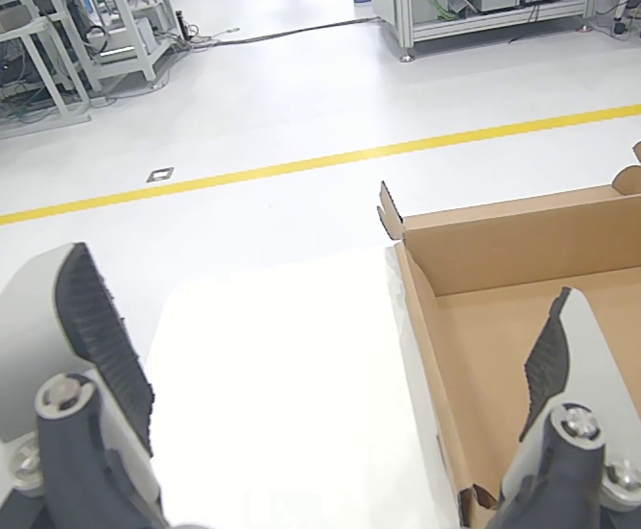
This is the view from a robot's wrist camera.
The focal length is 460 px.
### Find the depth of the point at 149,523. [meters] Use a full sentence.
From where the picture was taken, the point at 149,523 is about 0.068 meters away.

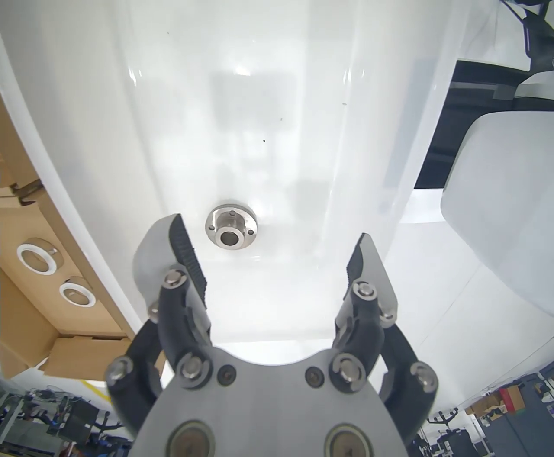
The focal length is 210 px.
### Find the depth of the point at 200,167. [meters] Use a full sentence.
From where the picture was taken, the point at 200,167 is about 0.194 meters away.

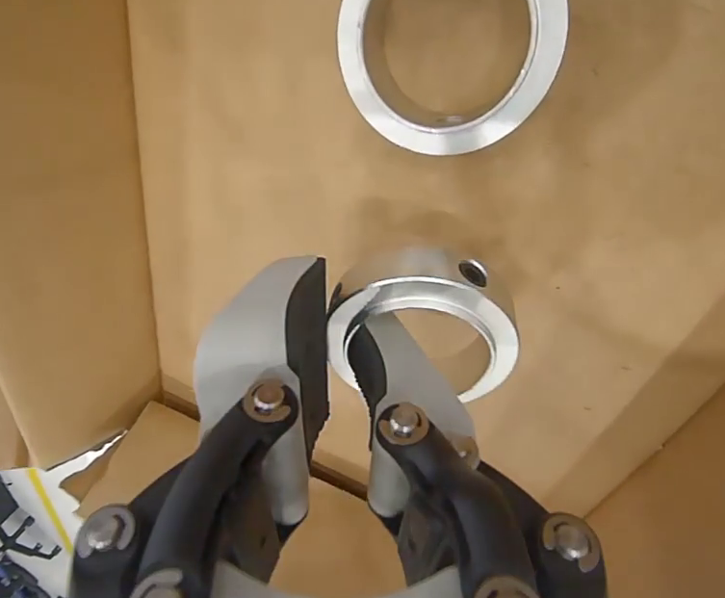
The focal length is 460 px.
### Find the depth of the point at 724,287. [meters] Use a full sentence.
From where the picture was taken, the point at 724,287 is about 0.119 meters away.

